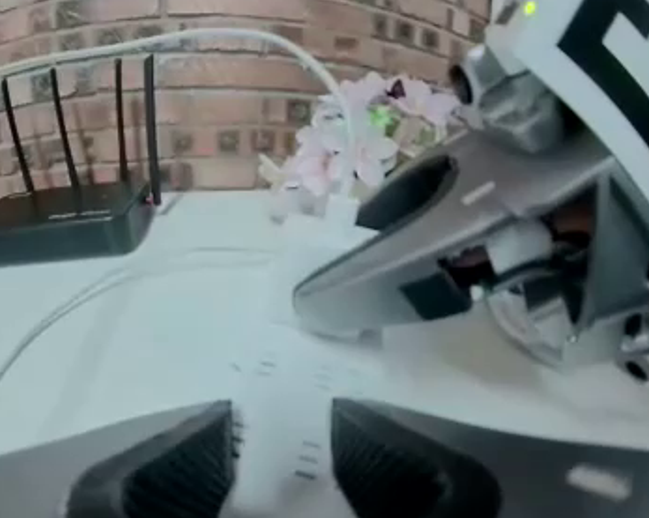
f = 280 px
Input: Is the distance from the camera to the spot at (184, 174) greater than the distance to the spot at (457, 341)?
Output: yes
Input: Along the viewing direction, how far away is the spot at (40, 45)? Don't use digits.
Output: twenty-four centimetres
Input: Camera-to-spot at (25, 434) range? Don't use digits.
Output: eight centimetres
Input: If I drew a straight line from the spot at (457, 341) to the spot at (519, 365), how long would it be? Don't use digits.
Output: five centimetres
